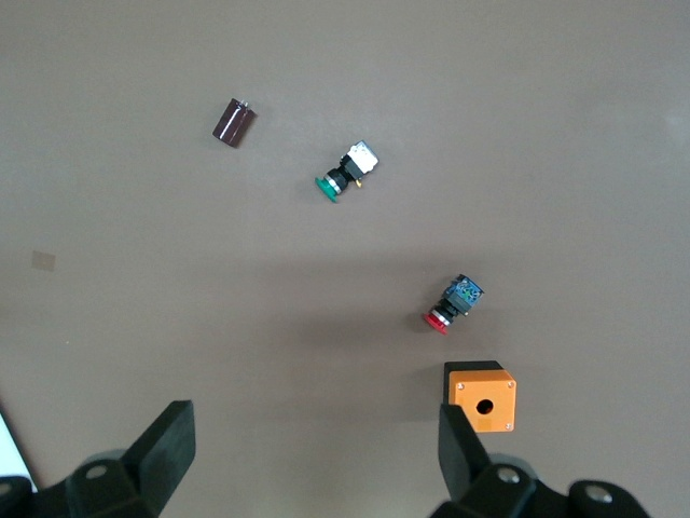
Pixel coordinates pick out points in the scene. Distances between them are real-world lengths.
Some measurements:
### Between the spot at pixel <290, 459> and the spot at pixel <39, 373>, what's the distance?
The distance is about 0.376 metres.

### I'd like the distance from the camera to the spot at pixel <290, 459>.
The depth is 0.609 metres.

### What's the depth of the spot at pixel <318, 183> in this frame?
Looks like 0.519 metres.

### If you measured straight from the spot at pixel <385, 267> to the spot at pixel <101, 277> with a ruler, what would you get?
Somewhere around 0.383 metres.

